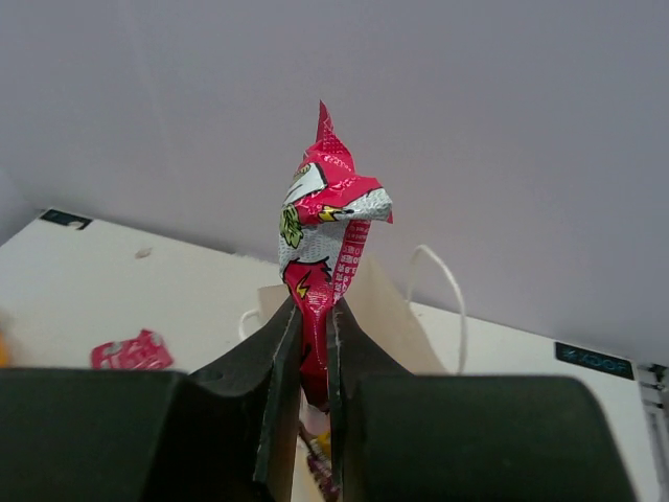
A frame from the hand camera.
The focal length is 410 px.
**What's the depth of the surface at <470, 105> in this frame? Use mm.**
442 mm

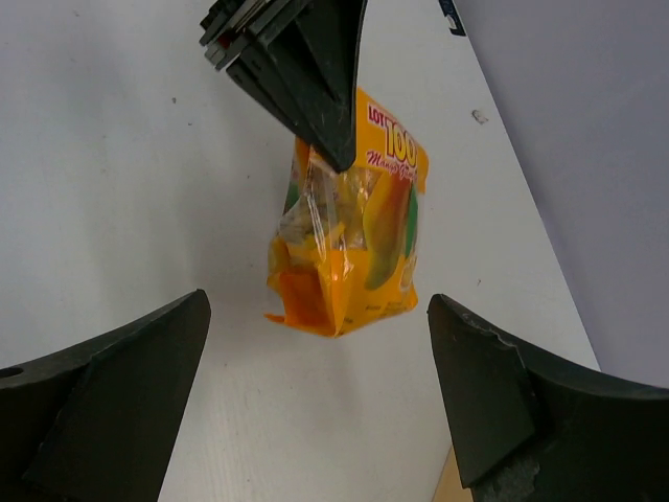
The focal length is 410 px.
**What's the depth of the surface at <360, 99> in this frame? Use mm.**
241 mm

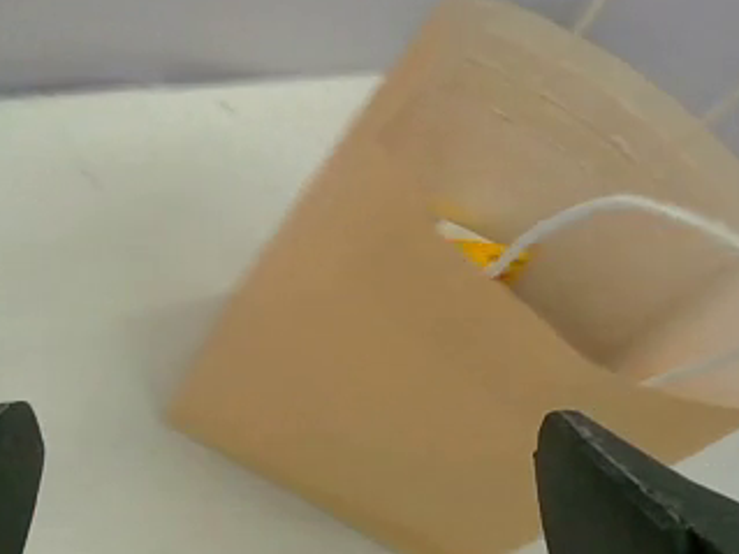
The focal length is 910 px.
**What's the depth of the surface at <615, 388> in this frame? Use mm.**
377 mm

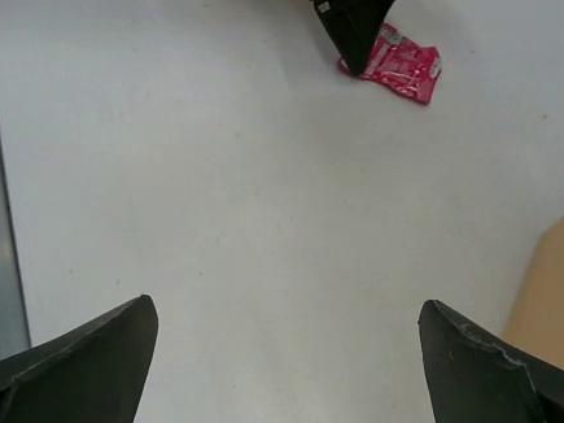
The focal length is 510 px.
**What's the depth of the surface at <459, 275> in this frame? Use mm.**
439 mm

